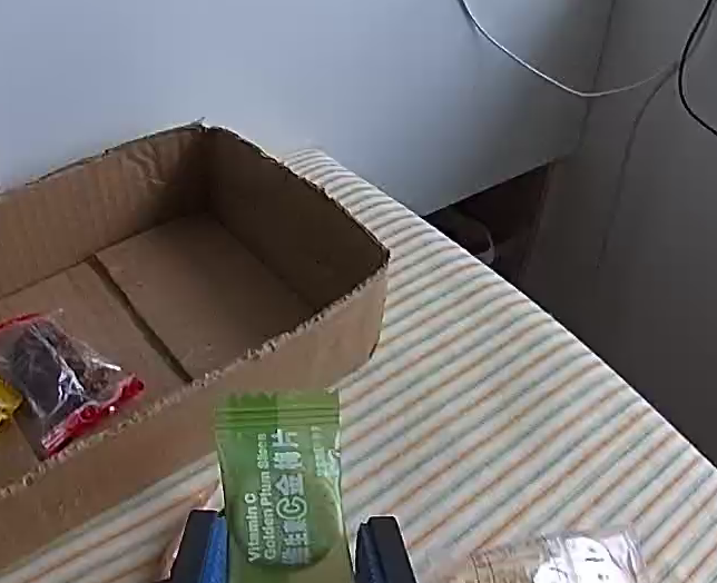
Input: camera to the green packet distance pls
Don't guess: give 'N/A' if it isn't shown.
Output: roughly 12.8 cm
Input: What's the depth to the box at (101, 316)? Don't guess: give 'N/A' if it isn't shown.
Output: roughly 34.6 cm
